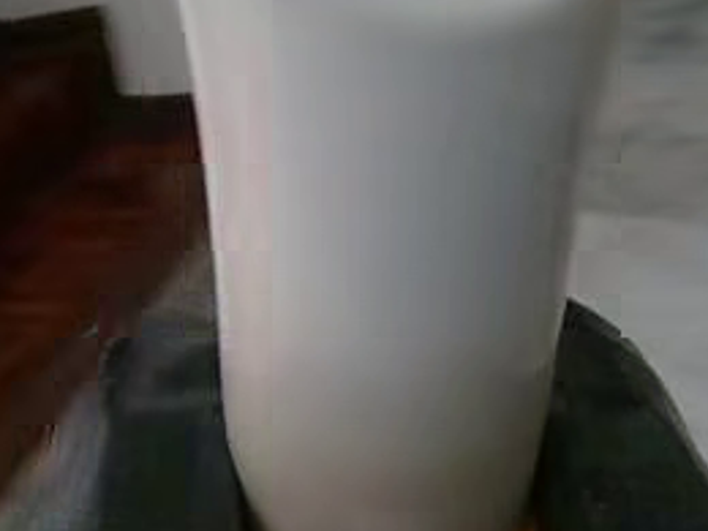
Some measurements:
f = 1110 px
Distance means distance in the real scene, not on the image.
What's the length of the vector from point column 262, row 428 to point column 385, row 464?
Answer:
0.8cm
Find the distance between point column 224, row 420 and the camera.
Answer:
6.9cm
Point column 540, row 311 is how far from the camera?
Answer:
6.4cm
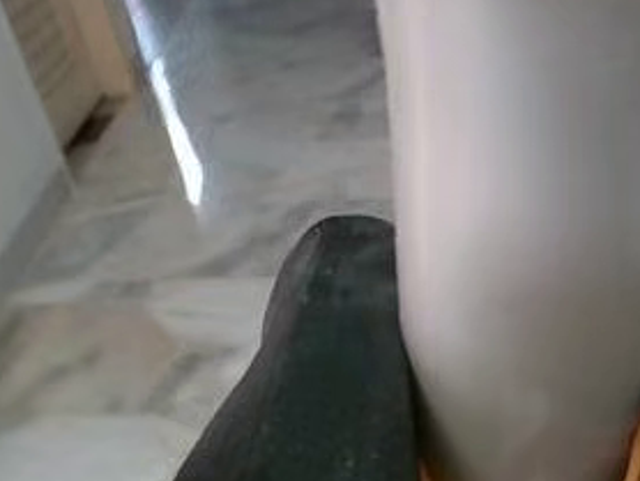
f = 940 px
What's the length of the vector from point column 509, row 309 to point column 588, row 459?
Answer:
1.5cm
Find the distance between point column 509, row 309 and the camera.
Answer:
6.3cm
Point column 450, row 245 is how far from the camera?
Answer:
6.4cm
